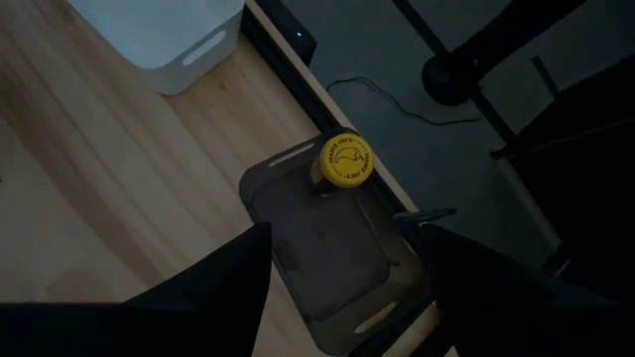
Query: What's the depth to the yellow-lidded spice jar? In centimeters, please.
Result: 29.3
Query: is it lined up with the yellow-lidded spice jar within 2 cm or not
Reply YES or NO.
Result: NO
